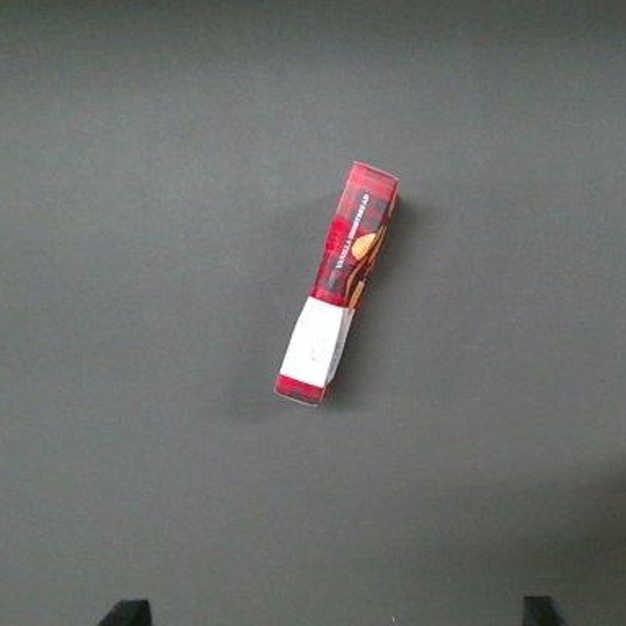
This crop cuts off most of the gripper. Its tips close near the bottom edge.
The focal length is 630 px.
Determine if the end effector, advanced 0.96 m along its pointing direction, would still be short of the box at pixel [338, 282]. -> No.
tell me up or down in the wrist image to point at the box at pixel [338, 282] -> Up.
